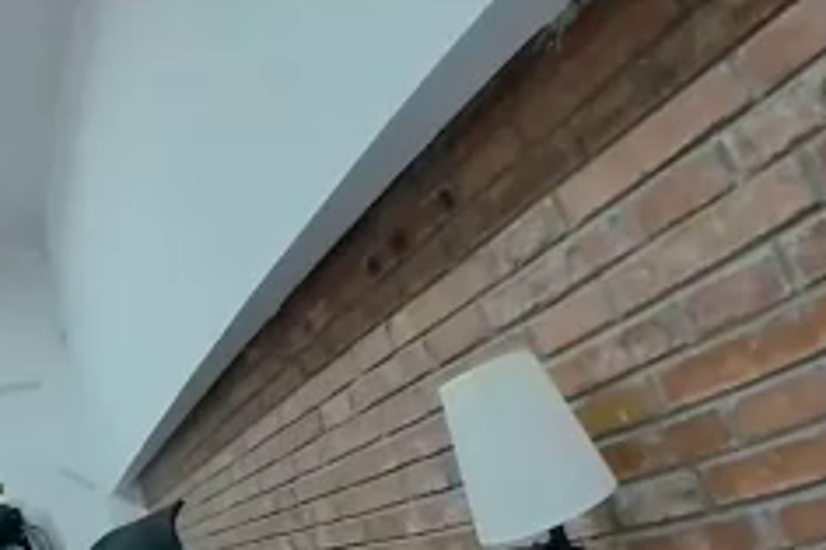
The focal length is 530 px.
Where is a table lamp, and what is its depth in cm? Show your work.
Position in the image: (533, 467)
Edge pixels: (474, 519), (599, 456)
Span in the image = sqrt((599 - 474)**2 + (519 - 456)**2) = 140 px
True span ~ 14.2 cm
Distance = focal length * true span / span in the image = 530 * 14.2 / 140 = 53.8 cm
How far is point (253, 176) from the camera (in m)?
0.85
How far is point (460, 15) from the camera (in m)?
0.49
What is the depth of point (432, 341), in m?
0.80
